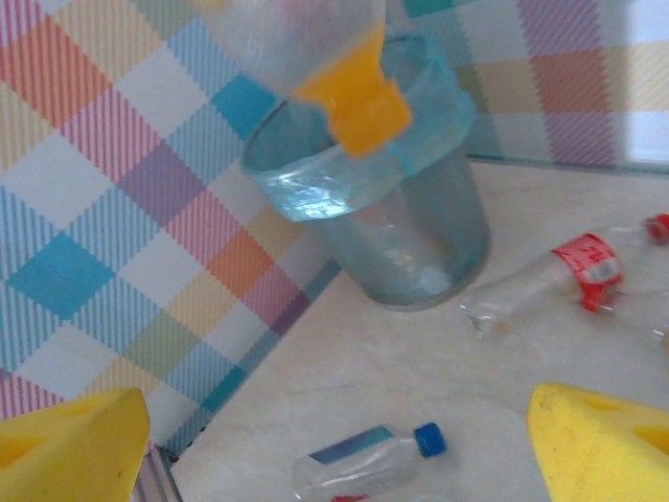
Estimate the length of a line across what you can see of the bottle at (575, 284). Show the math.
Actual size ≈ 7.2 cm
Opposite edges: (558, 248), (588, 309)
Size in the image = sqrt((588 - 558)^2 + (309 - 248)^2) = 68 px
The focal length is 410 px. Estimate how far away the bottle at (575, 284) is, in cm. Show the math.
Distance from the camera = focal length * actual size / size in the image = 410 * 7.2 / 68 = 43.4 cm
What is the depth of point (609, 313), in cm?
41.4
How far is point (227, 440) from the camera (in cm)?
59.7
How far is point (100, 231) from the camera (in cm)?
54.1
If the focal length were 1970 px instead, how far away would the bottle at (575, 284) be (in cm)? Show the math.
Distance from the camera = focal length * actual size / size in the image = 1970 * 7.2 / 68 = 208.6 cm
